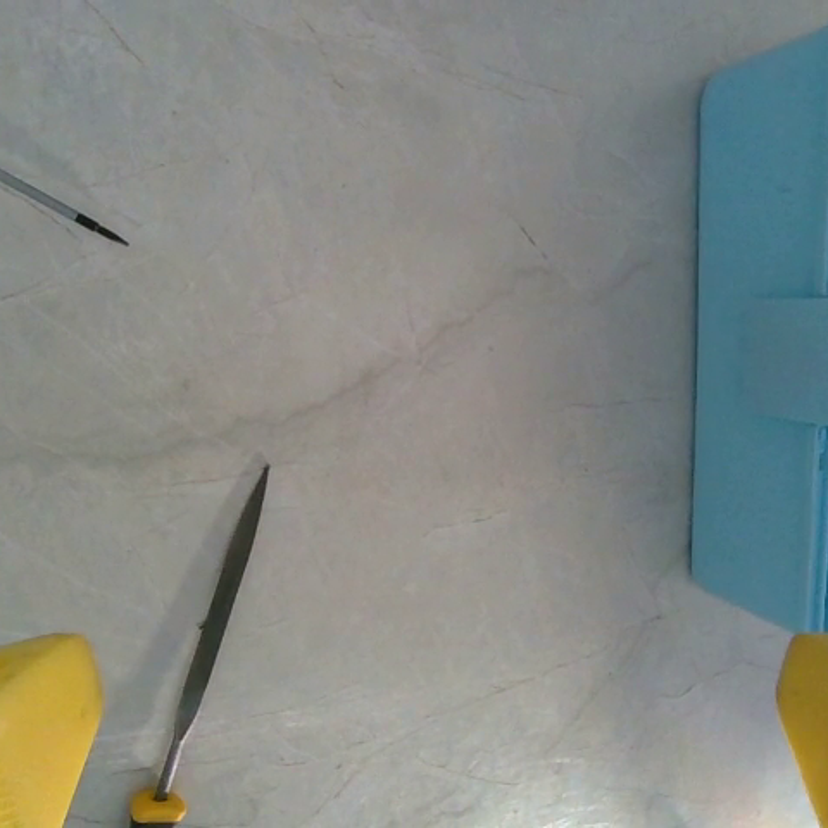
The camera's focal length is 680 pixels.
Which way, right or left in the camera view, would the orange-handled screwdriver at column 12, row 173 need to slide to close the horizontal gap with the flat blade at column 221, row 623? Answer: Right
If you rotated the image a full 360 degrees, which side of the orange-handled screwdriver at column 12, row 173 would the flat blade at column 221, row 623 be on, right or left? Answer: Right
